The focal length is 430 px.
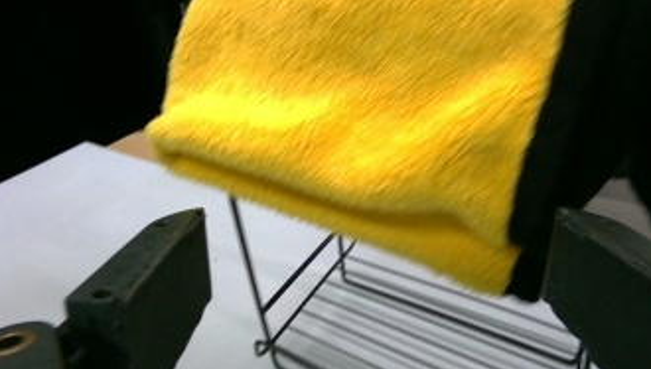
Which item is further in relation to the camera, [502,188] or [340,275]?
[340,275]

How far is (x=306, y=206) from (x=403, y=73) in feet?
0.192

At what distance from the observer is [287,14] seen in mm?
157

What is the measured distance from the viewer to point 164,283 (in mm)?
76

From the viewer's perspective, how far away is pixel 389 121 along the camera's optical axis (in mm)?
143

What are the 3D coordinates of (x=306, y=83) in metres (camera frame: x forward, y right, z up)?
(0.156, -0.007, 0.036)

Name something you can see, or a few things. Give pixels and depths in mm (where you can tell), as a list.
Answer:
- black wire rack (415,328)
- folded yellow towel (365,113): 147 mm

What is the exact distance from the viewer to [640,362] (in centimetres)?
6.8

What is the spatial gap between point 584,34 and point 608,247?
0.068 meters

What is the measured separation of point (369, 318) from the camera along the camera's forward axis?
35.7 cm

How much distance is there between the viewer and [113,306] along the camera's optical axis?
63 millimetres

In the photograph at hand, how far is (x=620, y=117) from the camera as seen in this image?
0.383ft

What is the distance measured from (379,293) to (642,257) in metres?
0.321

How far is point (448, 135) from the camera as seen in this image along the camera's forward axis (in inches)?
5.05

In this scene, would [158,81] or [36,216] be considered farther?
[158,81]

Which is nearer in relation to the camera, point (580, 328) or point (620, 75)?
point (580, 328)

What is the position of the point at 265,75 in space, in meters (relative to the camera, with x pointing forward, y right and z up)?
(0.163, -0.022, 0.041)

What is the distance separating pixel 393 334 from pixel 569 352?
0.132 metres
